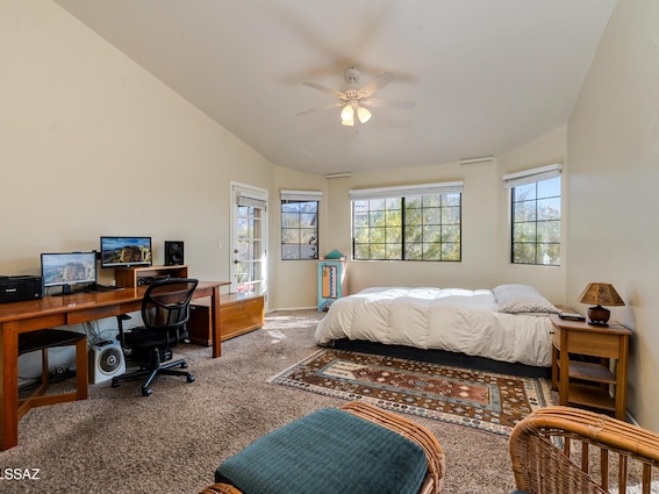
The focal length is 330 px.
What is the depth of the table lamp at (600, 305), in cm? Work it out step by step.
Endpoints: (579, 301), (624, 301)
True size ≈ 29.9 cm
Apparent size = 624 - 579 = 45 px
Distance from the camera = focal length * true size / apparent size = 330 * 29.9 / 45 = 219.3 cm
